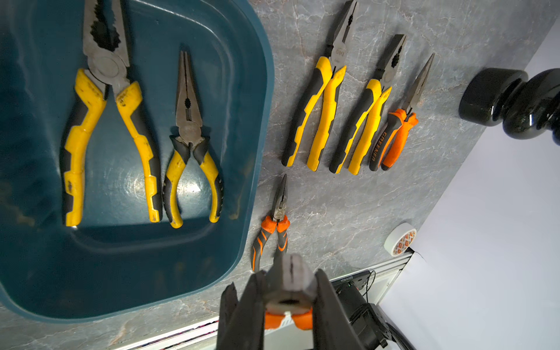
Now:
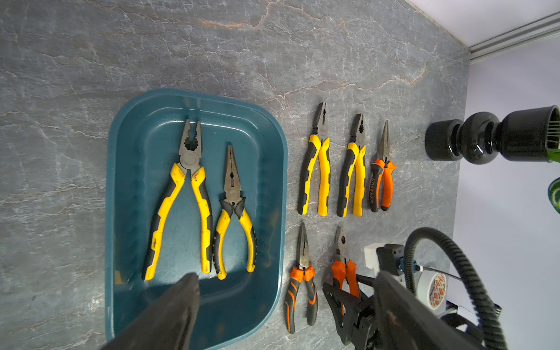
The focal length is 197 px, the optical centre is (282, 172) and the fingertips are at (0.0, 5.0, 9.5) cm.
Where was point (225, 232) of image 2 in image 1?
[178, 179]
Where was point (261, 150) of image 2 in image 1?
[238, 68]
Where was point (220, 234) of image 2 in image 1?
[172, 181]
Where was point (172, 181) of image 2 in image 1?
[81, 101]
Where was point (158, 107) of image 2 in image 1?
out of view
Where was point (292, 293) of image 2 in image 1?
[261, 241]
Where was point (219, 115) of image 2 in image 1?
out of view
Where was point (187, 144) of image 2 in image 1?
[100, 35]
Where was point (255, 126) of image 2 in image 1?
[229, 23]
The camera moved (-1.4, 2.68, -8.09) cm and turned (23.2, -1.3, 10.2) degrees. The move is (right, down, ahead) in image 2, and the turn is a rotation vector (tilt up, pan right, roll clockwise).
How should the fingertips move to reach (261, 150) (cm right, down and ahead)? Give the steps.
Same point in image 1: (238, 68)
Lens distortion: small
Corrected for the turn = (238, 68) rotated by (-23.2, 1.3, -10.2) degrees = (238, 164)
Disparity in x = 238 − 261 = -23 px
Pixels from centre = 238 − 282 = -44 px
Depth = (focal length × move right − pixels from centre × move ahead) ÷ disparity = (197 × (-1.4) − (-44) × (-8.09)) ÷ (-23) = (-275.8 − 355.96) ÷ (-23) = -631.76 ÷ (-23) = 27.5 cm
Right of the camera ≈ -2.9 cm
Down from the camera ≈ -2.9 cm
Offset = (right, down, depth) − fingertips = (-2.9, -2.9, 27.5) − (0.0, 5.0, 9.5) = (-2.9, -7.9, 18.0) cm
Between the fingers? no
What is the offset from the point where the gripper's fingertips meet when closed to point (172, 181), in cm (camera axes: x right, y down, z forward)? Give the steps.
Same point in image 1: (81, 101)
Lens distortion: small
Corrected for the turn = (81, 101) rotated by (-23.2, 1.3, -10.2) degrees = (93, 218)
Disparity in x = 93 − 172 = -79 px
Pixels from centre = 93 − 282 = -189 px
Depth = (focal length × move right − pixels from centre × move ahead) ÷ disparity = (197 × (-1.4) − (-189) × (-8.09)) ÷ (-79) = (-275.8 − 1529.01) ÷ (-79) = -1804.81 ÷ (-79) = 22.8 cm
Right of the camera = (x − centre x) × depth ÷ focal length = (172 − 282) × 22.8 ÷ 197 = -12.7 cm
Down from the camera = (y − centre y) × depth ÷ focal length = (181 − 172) × 22.8 ÷ 197 = 1.0 cm
Offset = (right, down, depth) − fingertips = (-12.7, 1.0, 22.8) − (0.0, 5.0, 9.5) = (-12.7, -4.0, 13.3) cm
Between the fingers? no
